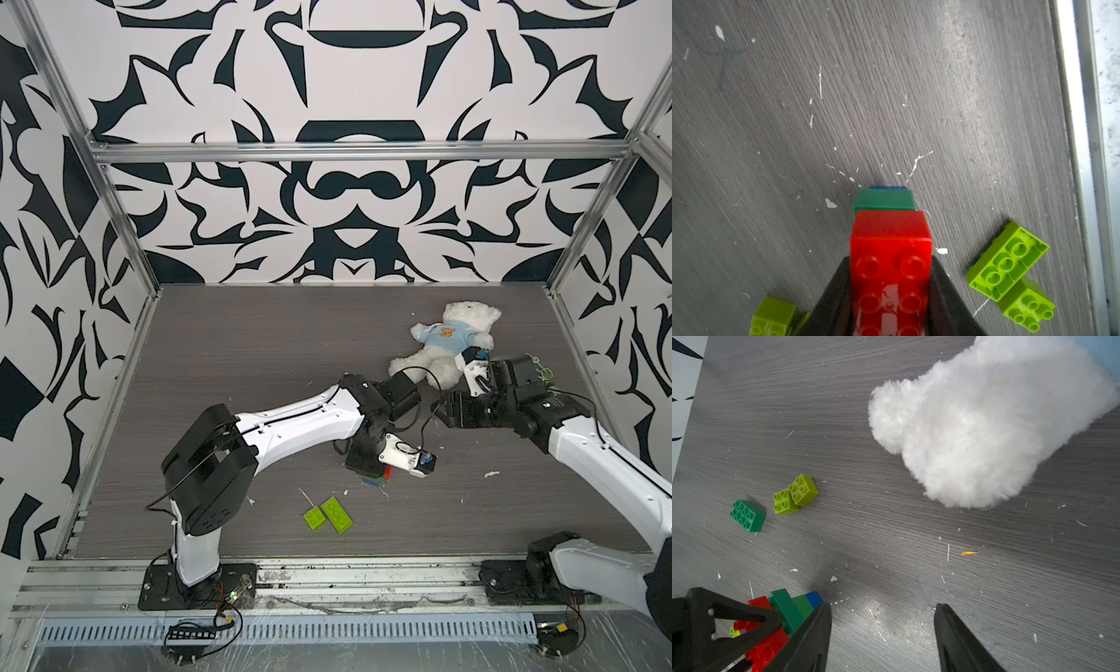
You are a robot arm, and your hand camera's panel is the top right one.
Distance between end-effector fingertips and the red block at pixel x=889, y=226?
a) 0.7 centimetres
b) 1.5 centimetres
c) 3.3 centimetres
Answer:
c) 3.3 centimetres
